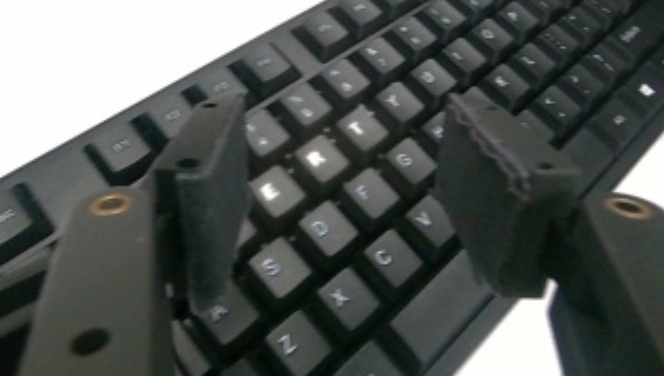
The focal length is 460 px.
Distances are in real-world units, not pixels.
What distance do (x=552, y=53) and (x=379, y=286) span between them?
0.412 feet

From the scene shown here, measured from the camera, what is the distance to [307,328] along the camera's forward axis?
0.414 ft

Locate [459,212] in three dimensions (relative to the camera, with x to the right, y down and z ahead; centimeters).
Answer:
(2.8, 0.5, 10.2)

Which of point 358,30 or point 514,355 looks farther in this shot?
point 358,30

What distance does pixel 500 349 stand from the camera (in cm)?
15.3

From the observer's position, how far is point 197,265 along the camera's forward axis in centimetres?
8.3

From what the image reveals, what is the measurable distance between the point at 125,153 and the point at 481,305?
0.384 feet

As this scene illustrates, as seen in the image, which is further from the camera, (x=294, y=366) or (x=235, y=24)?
(x=235, y=24)

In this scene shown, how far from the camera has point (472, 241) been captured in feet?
0.315

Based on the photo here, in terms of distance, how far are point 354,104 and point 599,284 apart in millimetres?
109

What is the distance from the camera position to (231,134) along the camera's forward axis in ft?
0.309

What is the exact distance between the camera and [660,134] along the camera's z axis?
18.9 cm

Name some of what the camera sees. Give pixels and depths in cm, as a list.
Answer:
- letter keys (330,174): 14.6 cm

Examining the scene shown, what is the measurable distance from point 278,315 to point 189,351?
0.082 feet

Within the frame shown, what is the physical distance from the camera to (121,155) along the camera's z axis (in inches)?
5.37

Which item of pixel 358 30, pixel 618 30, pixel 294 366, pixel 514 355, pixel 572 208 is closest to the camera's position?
pixel 572 208

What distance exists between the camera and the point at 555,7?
0.654 ft

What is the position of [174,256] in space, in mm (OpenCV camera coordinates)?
(-28, 12, 81)
